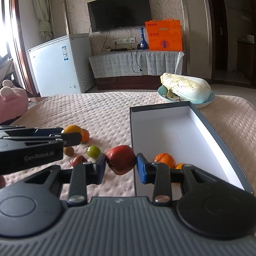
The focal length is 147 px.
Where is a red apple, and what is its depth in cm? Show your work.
Location: (121, 159)
Endpoints: (115, 146), (127, 172)
Apparent size = √((127 - 115)² + (172 - 146)²) = 29 px
Real size ≈ 2.9 cm
Distance from the camera = focal length · real size / apparent size = 147 · 2.9 / 29 = 14.7 cm
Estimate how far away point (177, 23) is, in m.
1.26
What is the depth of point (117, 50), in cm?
200.6
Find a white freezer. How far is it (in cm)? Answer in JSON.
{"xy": [58, 65], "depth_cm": 178.5}
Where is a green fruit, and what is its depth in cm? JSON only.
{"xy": [93, 151], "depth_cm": 29.5}
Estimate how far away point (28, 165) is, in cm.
10.6
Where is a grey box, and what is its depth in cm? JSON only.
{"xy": [222, 142], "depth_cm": 22.6}
